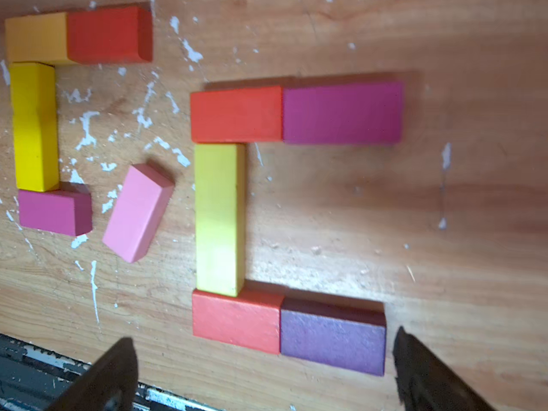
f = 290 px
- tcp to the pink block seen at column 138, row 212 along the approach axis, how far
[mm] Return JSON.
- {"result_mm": 108}
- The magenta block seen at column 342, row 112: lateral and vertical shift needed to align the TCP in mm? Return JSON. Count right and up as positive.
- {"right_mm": 38, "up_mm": 54}
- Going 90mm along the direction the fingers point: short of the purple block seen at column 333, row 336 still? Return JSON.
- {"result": false}
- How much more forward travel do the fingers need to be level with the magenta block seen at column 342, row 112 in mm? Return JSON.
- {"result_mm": 88}
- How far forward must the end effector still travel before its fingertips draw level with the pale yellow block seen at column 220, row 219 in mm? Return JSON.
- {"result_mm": 90}
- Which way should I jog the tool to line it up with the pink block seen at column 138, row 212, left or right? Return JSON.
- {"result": "left"}
